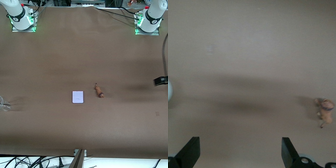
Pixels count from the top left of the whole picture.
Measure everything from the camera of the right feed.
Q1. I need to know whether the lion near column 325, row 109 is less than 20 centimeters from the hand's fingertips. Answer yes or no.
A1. No

